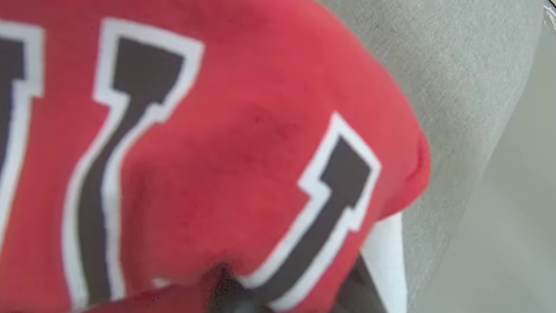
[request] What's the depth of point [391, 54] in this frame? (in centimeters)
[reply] 27.5 centimeters
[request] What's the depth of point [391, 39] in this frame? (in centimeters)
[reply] 28.0 centimeters
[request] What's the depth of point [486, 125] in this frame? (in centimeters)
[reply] 29.8 centimeters
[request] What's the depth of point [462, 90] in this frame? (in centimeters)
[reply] 29.8 centimeters
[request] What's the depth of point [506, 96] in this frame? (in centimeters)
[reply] 32.5 centimeters
